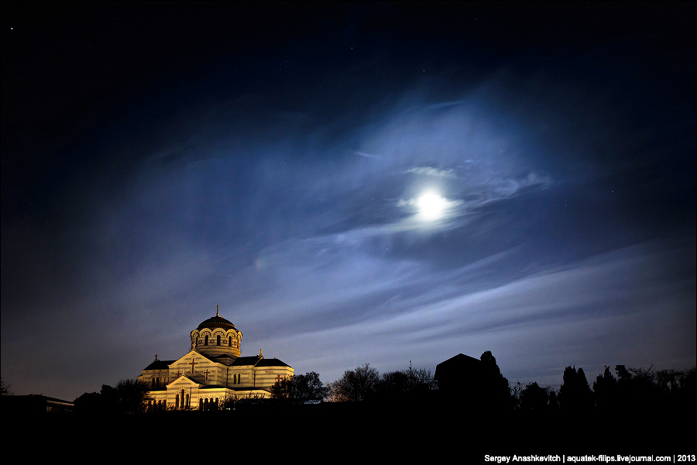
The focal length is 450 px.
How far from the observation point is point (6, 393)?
55.7 m

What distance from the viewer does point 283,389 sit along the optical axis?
7588cm

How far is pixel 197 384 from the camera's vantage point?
7844cm

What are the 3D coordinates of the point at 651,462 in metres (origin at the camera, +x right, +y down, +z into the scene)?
(10.72, 8.12, 16.05)

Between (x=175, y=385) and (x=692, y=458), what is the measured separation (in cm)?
7721

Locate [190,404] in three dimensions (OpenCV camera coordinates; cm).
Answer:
(-2675, 2897, 7669)

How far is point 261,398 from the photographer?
7031 centimetres

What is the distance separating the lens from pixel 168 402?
77500 millimetres

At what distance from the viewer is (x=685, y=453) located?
16.4 m

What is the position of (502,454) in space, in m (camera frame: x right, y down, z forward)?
(5.58, 8.06, 16.48)

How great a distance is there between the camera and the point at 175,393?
7800cm

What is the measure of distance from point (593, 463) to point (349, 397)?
61.5m

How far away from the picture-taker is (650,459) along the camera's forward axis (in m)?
16.1

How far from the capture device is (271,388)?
7956 cm

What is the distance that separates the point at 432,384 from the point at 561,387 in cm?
1896

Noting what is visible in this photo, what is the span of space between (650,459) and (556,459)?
3408 millimetres
